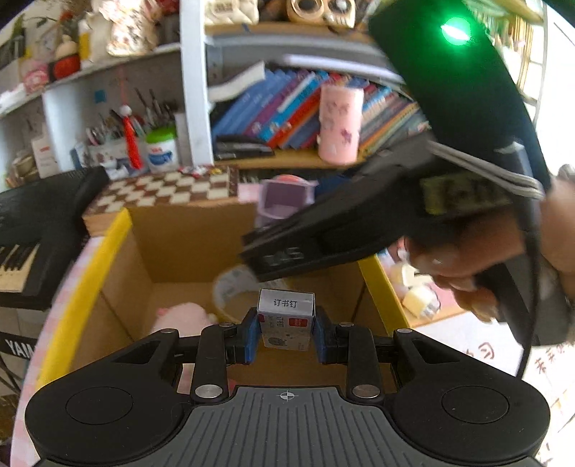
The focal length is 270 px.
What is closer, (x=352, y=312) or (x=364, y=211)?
(x=364, y=211)

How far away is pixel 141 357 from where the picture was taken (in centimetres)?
7.6

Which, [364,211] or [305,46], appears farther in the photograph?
[305,46]

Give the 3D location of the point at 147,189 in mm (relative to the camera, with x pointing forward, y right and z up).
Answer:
(423, -252, 103)

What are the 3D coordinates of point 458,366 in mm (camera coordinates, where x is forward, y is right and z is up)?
(62, 50, -35)

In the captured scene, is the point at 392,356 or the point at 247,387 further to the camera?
the point at 392,356

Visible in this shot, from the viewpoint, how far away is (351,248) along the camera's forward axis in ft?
0.31

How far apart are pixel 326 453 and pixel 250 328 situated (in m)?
0.07

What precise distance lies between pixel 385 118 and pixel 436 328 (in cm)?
49.6

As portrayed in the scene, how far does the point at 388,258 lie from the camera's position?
36.9 centimetres

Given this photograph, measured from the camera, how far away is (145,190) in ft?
1.38

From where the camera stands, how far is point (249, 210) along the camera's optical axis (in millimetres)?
264

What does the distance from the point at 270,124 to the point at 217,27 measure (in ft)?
0.81

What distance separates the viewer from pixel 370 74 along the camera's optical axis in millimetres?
483

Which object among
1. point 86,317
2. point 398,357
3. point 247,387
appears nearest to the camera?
point 247,387

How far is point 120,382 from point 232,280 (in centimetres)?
22.9

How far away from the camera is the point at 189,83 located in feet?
1.28

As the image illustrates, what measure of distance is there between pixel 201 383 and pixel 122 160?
0.70 meters

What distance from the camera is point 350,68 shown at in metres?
0.47

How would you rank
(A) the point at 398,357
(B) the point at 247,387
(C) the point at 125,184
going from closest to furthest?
(B) the point at 247,387 → (A) the point at 398,357 → (C) the point at 125,184

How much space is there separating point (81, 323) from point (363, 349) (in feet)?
0.64

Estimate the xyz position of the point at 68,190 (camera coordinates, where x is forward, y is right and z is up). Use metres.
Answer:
(0.416, -0.466, 0.121)

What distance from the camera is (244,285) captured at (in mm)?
298
